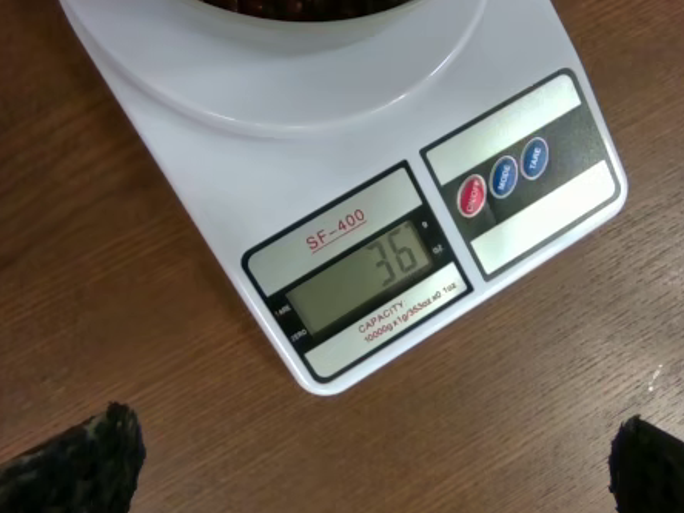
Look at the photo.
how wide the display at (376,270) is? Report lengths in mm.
17 millimetres
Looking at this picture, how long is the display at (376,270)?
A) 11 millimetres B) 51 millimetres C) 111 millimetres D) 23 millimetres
B
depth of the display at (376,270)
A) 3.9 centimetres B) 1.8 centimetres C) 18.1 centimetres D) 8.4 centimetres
C
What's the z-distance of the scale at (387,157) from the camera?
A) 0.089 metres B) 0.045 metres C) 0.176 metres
C
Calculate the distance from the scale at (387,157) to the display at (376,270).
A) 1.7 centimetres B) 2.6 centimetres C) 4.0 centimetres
C
